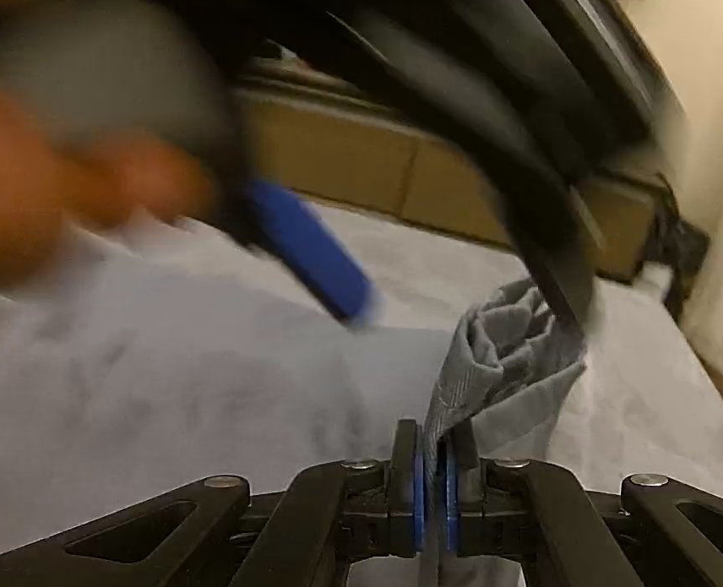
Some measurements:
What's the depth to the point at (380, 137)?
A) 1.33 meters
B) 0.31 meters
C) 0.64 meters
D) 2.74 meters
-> A
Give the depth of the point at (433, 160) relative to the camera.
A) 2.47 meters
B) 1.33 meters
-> B
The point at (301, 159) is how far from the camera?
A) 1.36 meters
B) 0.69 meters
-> A
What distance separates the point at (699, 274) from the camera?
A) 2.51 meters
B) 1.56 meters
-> B
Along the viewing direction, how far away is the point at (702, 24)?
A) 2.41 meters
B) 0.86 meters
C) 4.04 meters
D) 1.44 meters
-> D
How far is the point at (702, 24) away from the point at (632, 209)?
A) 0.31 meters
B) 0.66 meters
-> B
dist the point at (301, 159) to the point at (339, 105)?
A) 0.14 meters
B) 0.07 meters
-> A
